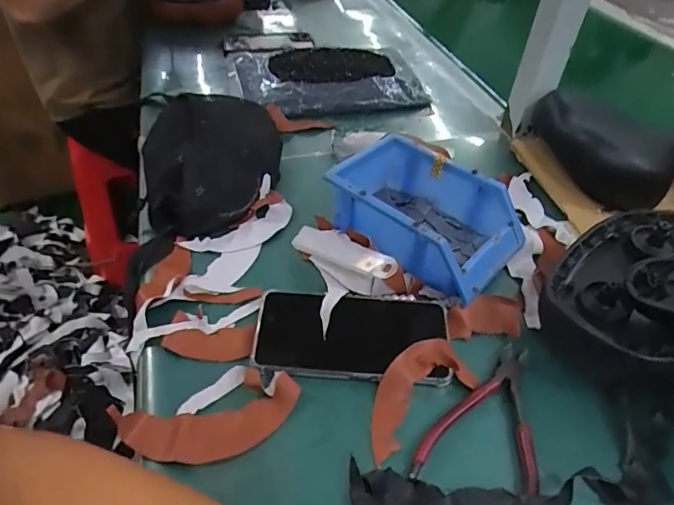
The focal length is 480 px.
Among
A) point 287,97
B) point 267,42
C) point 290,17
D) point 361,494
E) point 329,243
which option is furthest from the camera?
point 290,17

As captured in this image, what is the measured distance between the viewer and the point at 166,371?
39.5cm

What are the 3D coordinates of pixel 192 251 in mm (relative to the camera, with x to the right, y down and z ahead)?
(-150, -1, 498)

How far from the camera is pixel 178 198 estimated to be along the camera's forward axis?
507mm

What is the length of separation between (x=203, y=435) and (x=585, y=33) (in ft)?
5.78

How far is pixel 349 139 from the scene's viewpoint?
0.64m

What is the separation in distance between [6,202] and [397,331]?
186.5 centimetres

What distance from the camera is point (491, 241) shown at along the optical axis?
463 mm

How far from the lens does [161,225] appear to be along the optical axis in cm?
51.0

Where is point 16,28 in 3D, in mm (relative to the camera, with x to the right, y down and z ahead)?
(-555, -387, 832)

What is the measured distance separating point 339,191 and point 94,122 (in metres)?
0.70

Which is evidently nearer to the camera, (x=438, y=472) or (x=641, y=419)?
(x=438, y=472)

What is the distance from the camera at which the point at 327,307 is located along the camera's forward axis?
42.0cm

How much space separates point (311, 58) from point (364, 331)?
0.57 m

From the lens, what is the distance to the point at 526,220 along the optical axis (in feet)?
1.81

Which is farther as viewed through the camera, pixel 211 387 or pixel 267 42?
pixel 267 42

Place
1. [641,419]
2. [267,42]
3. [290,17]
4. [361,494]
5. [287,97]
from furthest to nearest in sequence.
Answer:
[290,17] → [267,42] → [287,97] → [641,419] → [361,494]

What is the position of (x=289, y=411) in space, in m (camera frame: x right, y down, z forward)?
(-0.037, 0.123, 0.373)

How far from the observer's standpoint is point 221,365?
396 mm

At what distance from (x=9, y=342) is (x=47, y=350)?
7.09 inches

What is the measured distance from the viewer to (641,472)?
351 millimetres

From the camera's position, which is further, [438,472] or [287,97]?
[287,97]

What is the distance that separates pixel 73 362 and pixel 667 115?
1.32 m
